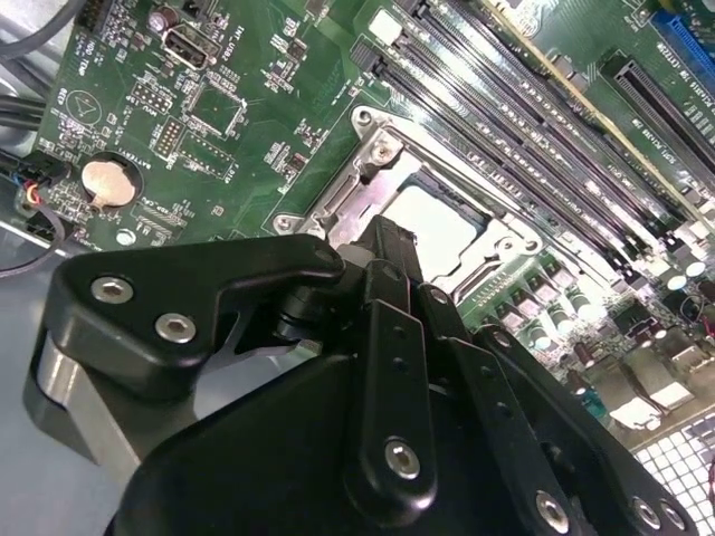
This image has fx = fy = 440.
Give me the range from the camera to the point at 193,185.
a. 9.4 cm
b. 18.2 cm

b.

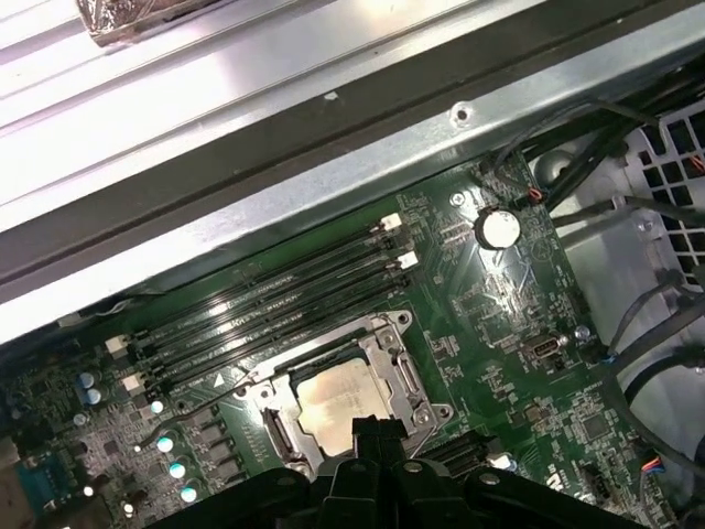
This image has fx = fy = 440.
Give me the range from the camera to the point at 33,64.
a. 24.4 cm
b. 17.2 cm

a.

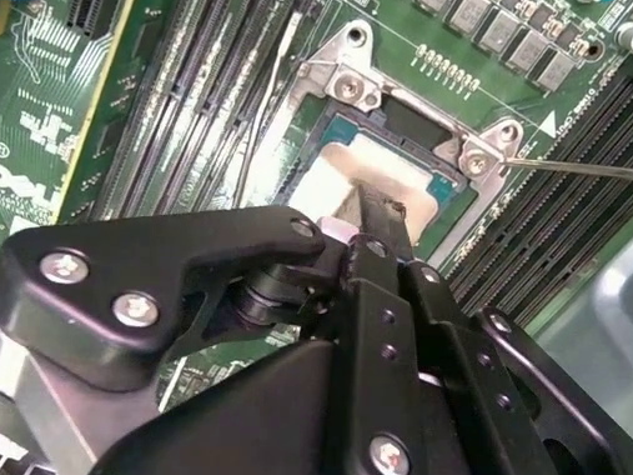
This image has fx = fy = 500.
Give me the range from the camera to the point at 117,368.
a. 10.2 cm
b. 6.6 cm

b.

